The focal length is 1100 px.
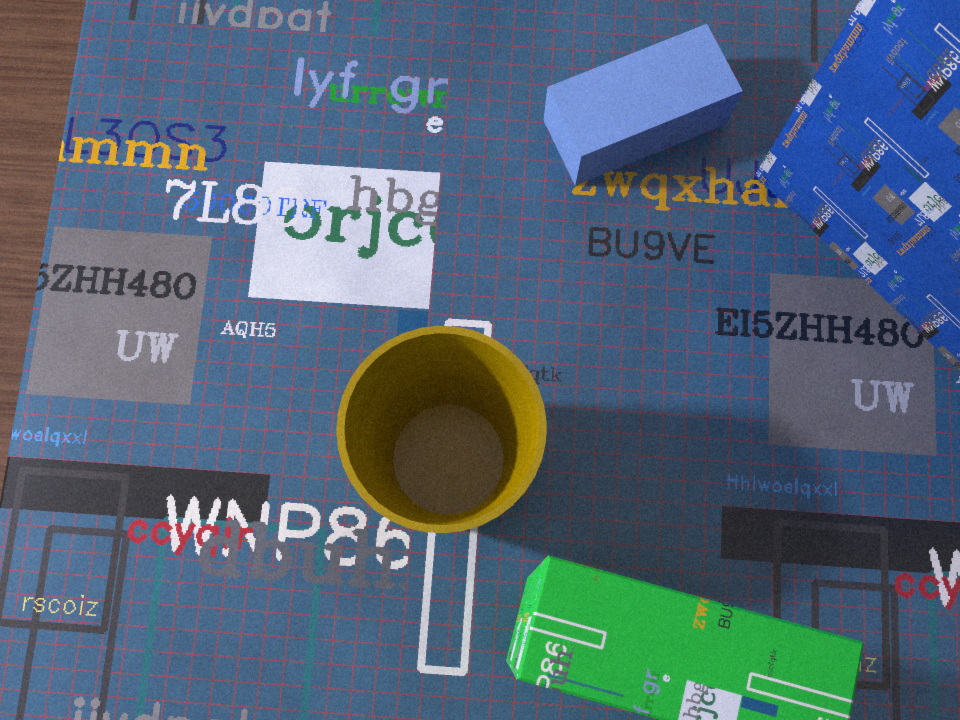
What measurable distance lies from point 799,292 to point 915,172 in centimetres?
10.1

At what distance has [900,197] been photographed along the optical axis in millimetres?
446

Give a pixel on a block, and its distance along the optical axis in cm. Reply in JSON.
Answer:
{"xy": [641, 104], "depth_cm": 50.3}

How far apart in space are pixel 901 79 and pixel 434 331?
0.636 feet

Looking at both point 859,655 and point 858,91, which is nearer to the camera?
point 859,655

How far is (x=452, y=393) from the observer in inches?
19.15

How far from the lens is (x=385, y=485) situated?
0.458 metres

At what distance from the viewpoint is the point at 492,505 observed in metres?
0.431

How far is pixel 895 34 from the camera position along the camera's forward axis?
1.245ft

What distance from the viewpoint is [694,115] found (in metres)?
0.508

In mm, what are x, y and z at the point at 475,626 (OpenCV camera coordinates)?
(-2, 117, 482)

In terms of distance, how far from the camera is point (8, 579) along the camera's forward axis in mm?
487

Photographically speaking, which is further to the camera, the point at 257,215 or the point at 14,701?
the point at 257,215

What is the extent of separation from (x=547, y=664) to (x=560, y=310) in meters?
0.227

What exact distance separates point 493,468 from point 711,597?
112 millimetres

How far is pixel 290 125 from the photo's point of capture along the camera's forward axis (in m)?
0.538

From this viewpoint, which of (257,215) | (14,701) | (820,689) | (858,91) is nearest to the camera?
(820,689)

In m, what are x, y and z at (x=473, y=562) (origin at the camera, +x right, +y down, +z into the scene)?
(-0.003, 0.090, 0.488)
